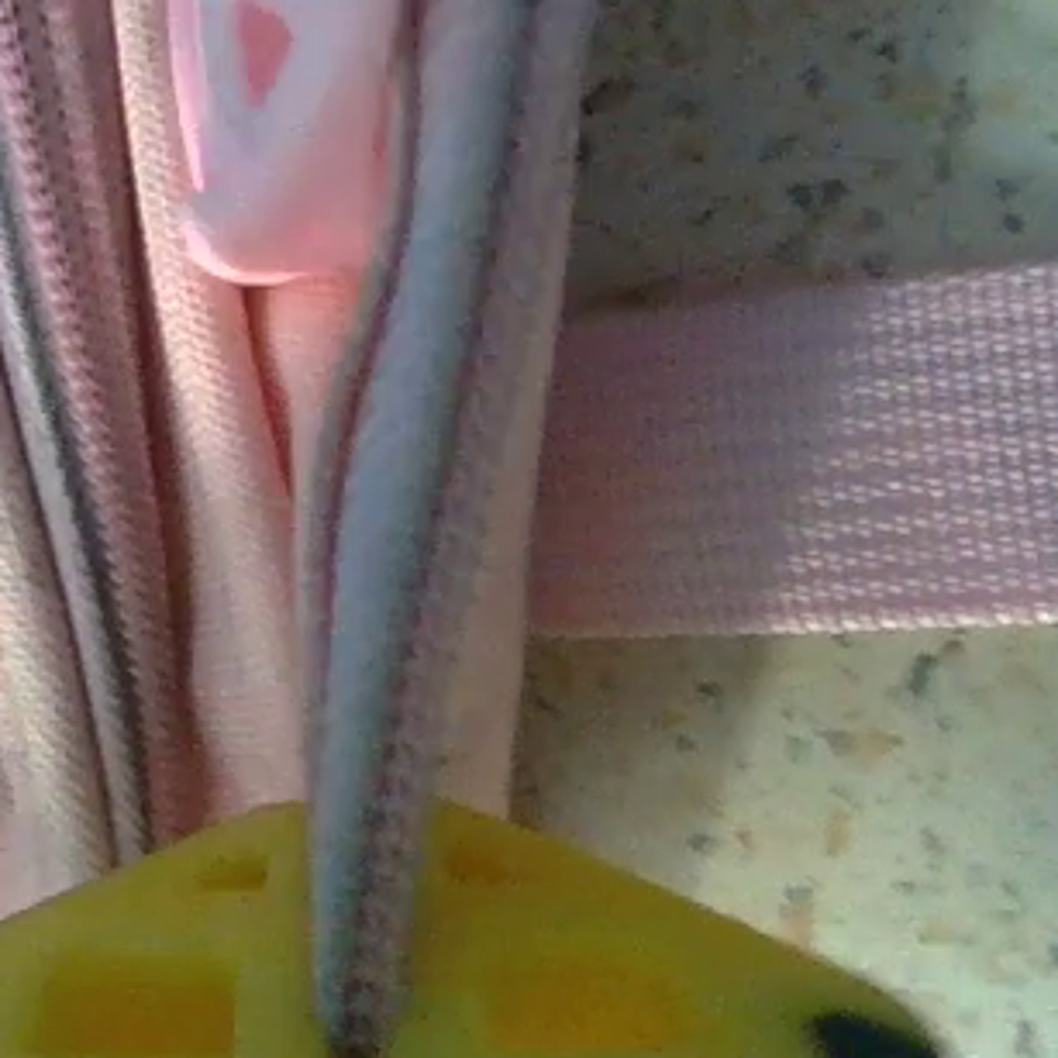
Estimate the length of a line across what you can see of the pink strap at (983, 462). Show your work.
Actual size: about 2.4 cm
Opposite edges: (982, 274), (985, 622)
Size in pixels = sqrt((985 - 982)^2 + (622 - 274)^2) = 348 px
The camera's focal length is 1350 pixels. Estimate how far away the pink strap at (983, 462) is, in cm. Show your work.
Depth = focal length * actual size / size in pixels = 1350 * 2.4 / 348 = 9.3 cm
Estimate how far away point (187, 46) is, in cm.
7.9
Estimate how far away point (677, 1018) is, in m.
0.064
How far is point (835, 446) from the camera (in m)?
0.099
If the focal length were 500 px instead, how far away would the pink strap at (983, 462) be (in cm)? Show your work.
Depth = focal length * actual size / size in pixels = 500 * 2.4 / 348 = 3.4 cm
